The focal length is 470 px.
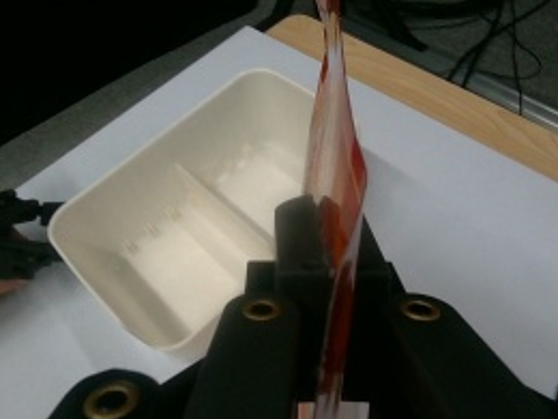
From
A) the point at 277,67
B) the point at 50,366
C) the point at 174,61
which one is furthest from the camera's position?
the point at 174,61

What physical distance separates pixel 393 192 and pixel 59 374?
1.098 ft

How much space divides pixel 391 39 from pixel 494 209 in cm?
127.9

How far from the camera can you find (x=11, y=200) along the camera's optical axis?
413 mm

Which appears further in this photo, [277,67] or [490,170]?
[277,67]

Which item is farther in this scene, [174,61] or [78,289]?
[174,61]

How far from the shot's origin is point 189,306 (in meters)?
0.401

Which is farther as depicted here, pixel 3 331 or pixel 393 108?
pixel 393 108

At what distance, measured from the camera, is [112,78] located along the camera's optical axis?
1371 mm

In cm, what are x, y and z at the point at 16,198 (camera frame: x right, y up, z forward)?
(-24.0, 1.0, 41.8)

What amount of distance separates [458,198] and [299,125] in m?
0.160

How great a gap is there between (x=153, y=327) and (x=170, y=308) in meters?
0.026

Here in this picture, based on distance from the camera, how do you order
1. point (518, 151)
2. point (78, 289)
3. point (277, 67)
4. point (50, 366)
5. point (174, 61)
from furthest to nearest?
1. point (174, 61)
2. point (277, 67)
3. point (518, 151)
4. point (78, 289)
5. point (50, 366)

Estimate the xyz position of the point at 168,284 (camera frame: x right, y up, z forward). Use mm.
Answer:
(-99, -67, 415)

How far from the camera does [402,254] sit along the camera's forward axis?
404mm

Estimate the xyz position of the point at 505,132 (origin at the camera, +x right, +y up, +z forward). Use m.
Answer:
(0.236, 0.081, 0.491)

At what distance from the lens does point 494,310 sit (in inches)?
14.42

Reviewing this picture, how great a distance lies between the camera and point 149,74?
5.245 ft

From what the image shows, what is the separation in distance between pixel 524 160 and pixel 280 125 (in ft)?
0.805

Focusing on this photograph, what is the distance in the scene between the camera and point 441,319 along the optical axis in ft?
0.234

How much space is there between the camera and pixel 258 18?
66.28 inches

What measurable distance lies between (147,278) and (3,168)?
126.3 centimetres

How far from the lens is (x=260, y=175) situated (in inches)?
18.53
